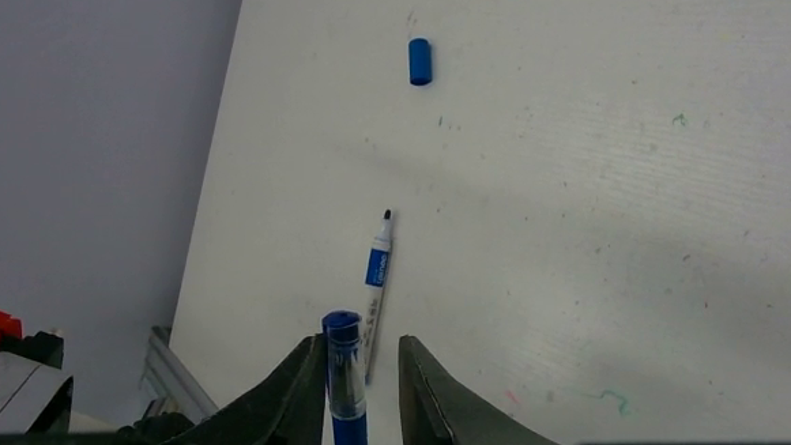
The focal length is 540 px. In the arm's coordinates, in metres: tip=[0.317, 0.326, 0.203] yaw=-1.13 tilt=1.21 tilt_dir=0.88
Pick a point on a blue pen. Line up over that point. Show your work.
Blue pen: at (347, 404)
Spot straight below the gripper: (639, 329)
Offset right in the image ≈ -0.006 m
Offset up in the image ≈ -0.023 m
Image right, in the arm's axes = (cos(yaw), sin(yaw)) = (cos(-1.13), sin(-1.13)) = (0.427, -0.904)
Image up, in the arm's axes = (-sin(yaw), cos(yaw)) = (0.904, 0.427)
Move = offset right × image right + offset up × image up = -0.006 × (0.427, -0.904) + (-0.023) × (0.904, 0.427) = (-0.023, -0.004) m
New position = tip + move = (0.317, 0.326) + (-0.023, -0.004) = (0.294, 0.322) m
Length of the move = √((-0.023)² + (-0.004)²) = 0.023 m
Lined up to begin with (within 0.02 m)? 0.023 ≥ 0.02, so no
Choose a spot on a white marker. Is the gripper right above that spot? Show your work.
White marker: at (380, 251)
Spot straight below the gripper: (639, 329)
Offset right in the image ≈ -0.178 m
Offset up in the image ≈ 0.059 m
Image right, in the arm's axes = (cos(yaw), sin(yaw)) = (cos(-1.13), sin(-1.13)) = (0.427, -0.904)
Image up, in the arm's axes = (-sin(yaw), cos(yaw)) = (0.904, 0.427)
Move = offset right × image right + offset up × image up = -0.178 × (0.427, -0.904) + 0.059 × (0.904, 0.427) = (-0.023, 0.186) m
New position = tip + move = (0.317, 0.326) + (-0.023, 0.186) = (0.294, 0.512) m
Length of the move = √((-0.023)² + 0.186²) = 0.187 m
Lined up (within 0.02 m)? 0.187 ≥ 0.02, so no
